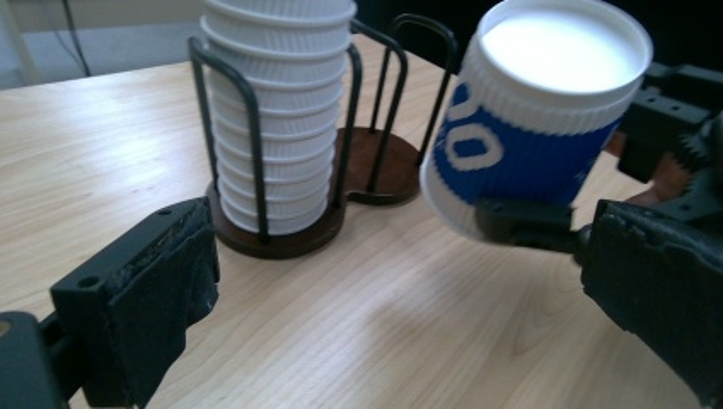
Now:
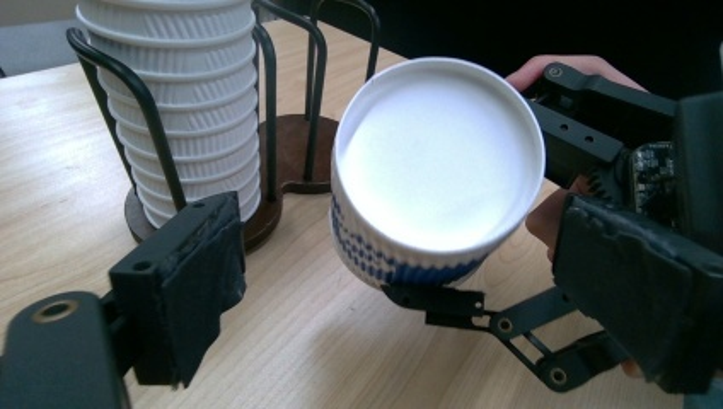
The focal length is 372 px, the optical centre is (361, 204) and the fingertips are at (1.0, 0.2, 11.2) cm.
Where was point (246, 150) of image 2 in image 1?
[324, 157]
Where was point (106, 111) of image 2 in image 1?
[205, 111]
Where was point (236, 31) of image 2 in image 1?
[335, 48]
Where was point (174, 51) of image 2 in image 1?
[282, 63]
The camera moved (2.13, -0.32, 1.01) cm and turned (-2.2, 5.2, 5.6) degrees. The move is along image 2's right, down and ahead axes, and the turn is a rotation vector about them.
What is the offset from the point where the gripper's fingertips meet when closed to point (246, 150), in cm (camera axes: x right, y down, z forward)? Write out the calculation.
Same point in image 1: (324, 157)
Lens distortion: small
Without the rotation = (324, 157) rotated by (2.2, -5.2, -5.6) degrees = (284, 147)
Parallax in x = 284 - 246 = 38 px
Pixels from centre = 284 - 361 = -77 px
Depth = (focal length * move right - pixels from centre * move ahead) / parallax = (372 * 2.13 - (-77) * 1.01) / 38 = (792.36 - (-77.77)) / 38 = 870.13 / 38 = 22.9 cm
Right of the camera = (x - centre x) * depth / focal length = (246 - 361) * 22.9 / 372 = -7.1 cm
Down from the camera = (y - centre y) * depth / focal length = (150 - 204) * 22.9 / 372 = -3.3 cm
From the fingertips = (right, down, depth) - fingertips = (-7.1, -3.3, 22.9) - (1.0, 0.2, 11.2) = (-8.1, -3.5, 11.7) cm
Between the fingers? no
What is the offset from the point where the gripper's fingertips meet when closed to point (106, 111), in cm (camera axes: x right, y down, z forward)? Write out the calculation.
Same point in image 1: (205, 111)
Lens distortion: small
Without the rotation = (205, 111) rotated by (2.2, -5.2, -5.6) degrees = (152, 109)
Parallax in x = 152 - 106 = 46 px
Pixels from centre = 152 - 361 = -209 px
Depth = (focal length * move right - pixels from centre * move ahead) / parallax = (372 * 2.13 - (-209) * 1.01) / 46 = (792.36 - (-211.09)) / 46 = 1003.45 / 46 = 21.8 cm
Right of the camera ~ -15.2 cm
Down from the camera ~ -5.5 cm
From the fingertips = (right, down, depth) - fingertips = (-15.2, -5.5, 21.8) - (1.0, 0.2, 11.2) = (-16.2, -5.7, 10.6) cm
Between the fingers? no
